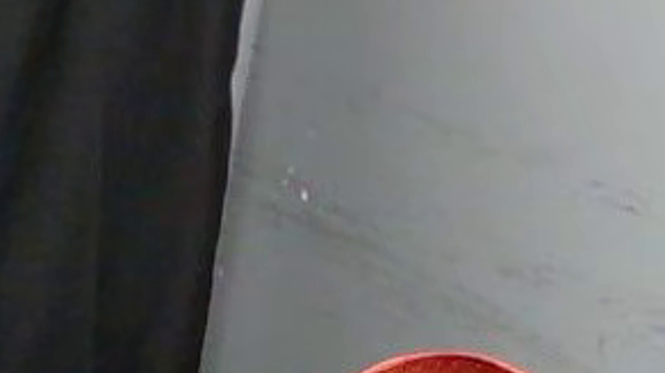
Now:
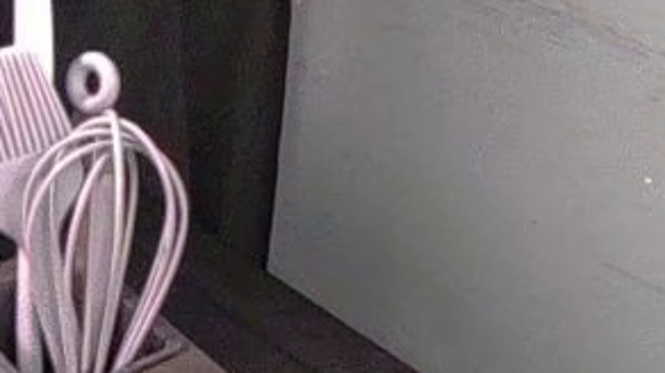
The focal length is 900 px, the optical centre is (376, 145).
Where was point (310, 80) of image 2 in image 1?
[228, 355]
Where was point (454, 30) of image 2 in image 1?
[377, 321]
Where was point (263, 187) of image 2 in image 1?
out of view
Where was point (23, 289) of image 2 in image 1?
out of view
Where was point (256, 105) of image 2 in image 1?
out of view
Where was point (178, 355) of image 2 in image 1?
out of view
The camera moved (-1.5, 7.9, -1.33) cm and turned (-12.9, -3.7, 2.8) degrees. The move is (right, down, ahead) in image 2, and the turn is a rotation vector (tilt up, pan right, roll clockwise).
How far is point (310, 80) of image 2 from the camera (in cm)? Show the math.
Same point in image 1: (228, 355)
Lens distortion: small
With the camera's turn undone = (228, 355) rotated by (12.9, 3.7, -2.8) degrees = (296, 153)
Parallax in y = 153 - 80 = 73 px
Pixels from centre = 153 - 145 = 8 px
Depth = (focal length × move down - pixels from centre × move ahead) / parallax = (900 × 7.9 - 8 × (-1.33)) / 73 = (7110 - (-10.64)) / 73 = 7120.64 / 73 = 97.5 cm
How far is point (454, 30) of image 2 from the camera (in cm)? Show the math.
Same point in image 1: (377, 321)
Lens distortion: small
With the camera's turn undone = (377, 321) rotated by (12.9, 3.7, -2.8) degrees = (438, 115)
Parallax in y = 115 - 30 = 85 px
Pixels from centre = 115 - 145 = -30 px
Depth = (focal length × move down - pixels from centre × move ahead) / parallax = (900 × 7.9 - (-30) × (-1.33)) / 85 = (7110 - 39.9) / 85 = 7070.1 / 85 = 83.2 cm
